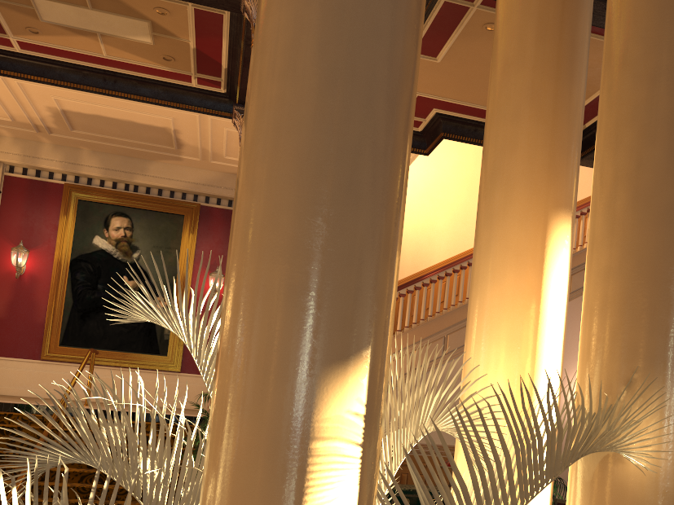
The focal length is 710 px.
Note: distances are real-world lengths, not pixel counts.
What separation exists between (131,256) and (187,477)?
13.5 meters

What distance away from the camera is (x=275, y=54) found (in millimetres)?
1463

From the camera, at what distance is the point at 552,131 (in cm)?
241

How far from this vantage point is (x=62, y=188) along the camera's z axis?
14.9 meters

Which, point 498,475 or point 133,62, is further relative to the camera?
point 133,62

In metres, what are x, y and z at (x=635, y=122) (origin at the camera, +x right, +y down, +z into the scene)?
(0.68, -0.30, 1.61)

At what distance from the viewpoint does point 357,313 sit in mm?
1346

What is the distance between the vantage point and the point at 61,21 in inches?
376

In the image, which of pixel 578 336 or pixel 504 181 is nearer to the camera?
pixel 504 181

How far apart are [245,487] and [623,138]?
113 centimetres

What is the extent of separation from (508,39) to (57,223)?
1354cm

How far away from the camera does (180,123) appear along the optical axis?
41.6 feet

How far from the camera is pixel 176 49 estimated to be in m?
9.83

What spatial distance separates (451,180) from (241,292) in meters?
15.5

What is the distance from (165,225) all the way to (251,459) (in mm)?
14164

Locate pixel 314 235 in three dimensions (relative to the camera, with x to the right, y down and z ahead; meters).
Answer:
(-0.04, -0.03, 1.35)

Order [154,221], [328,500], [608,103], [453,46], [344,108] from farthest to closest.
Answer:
[154,221]
[453,46]
[608,103]
[344,108]
[328,500]

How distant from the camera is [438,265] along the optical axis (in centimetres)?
1611

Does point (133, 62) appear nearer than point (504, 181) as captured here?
No

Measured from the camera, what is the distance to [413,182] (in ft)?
53.8

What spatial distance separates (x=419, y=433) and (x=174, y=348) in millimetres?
13308

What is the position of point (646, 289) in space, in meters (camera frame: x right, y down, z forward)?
(0.68, 0.08, 1.50)

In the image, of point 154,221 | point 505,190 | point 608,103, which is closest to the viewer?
point 608,103
